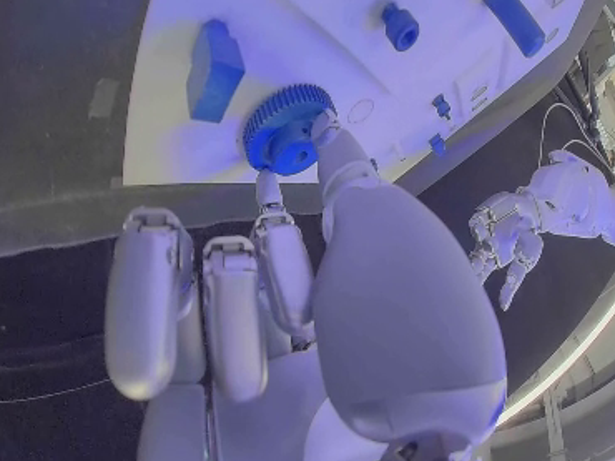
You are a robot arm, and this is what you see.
(1) Give the depth of the small blue peg relative to the camera. Round it. Write numbers in words.
Solution: Eight centimetres.
